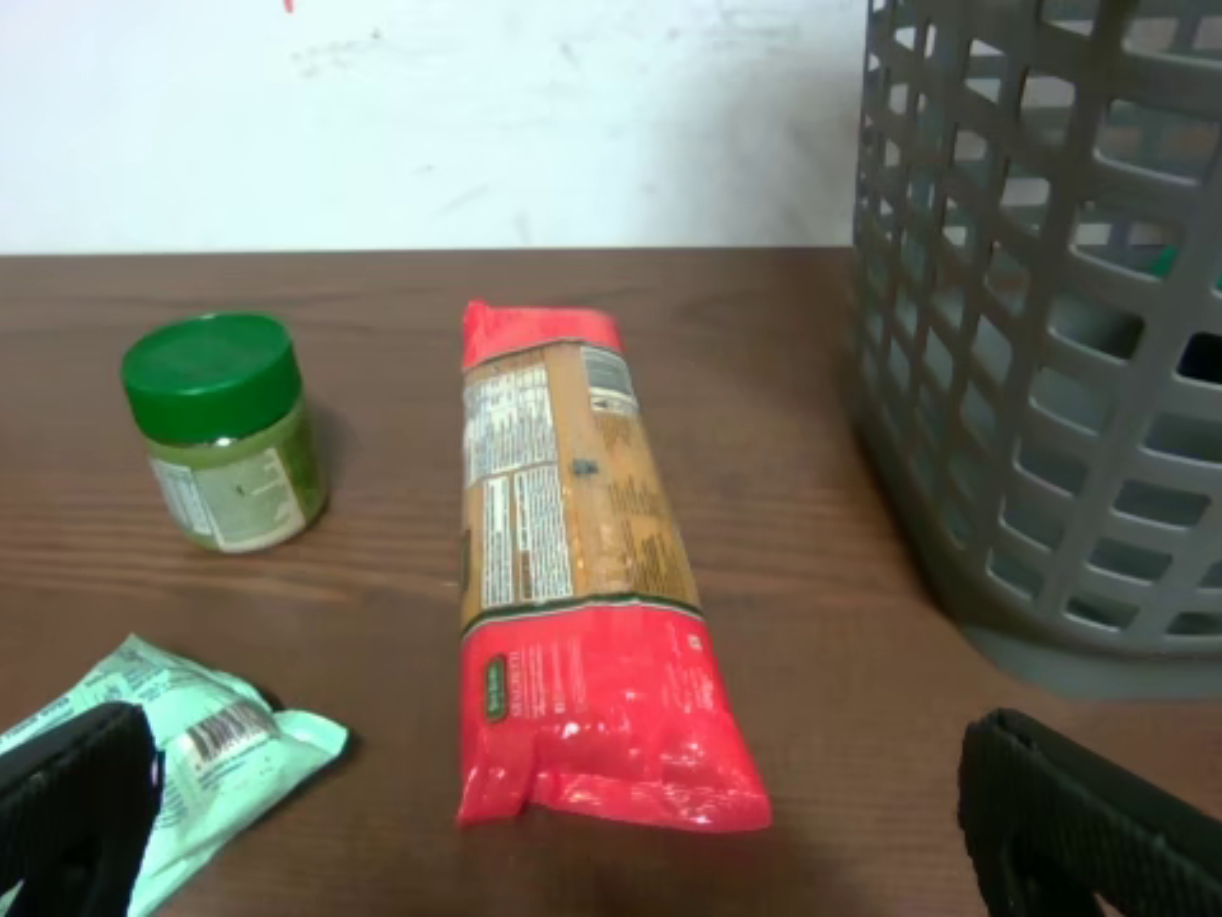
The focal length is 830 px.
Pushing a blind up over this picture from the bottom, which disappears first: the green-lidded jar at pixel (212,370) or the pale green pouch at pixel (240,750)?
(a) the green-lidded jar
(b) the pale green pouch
b
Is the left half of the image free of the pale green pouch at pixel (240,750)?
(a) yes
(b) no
b
